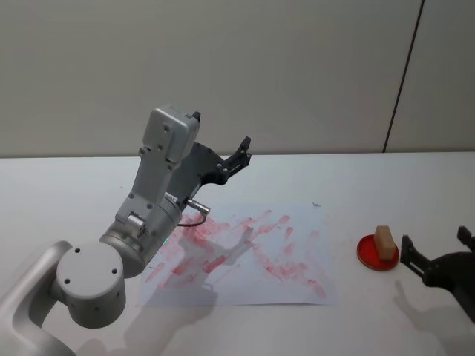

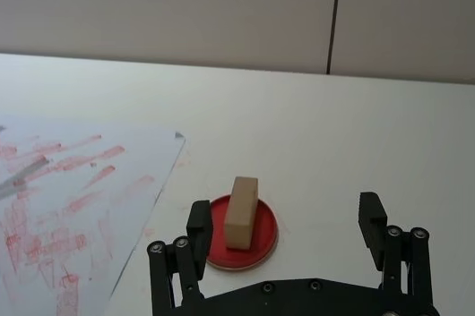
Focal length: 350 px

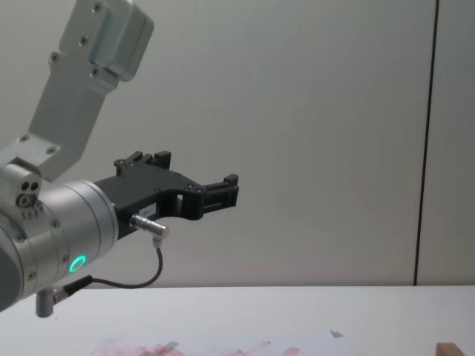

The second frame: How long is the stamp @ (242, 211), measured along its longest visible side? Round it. 2 inches
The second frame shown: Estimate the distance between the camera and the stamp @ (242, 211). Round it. 10 inches
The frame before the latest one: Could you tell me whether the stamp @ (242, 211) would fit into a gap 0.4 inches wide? Nope
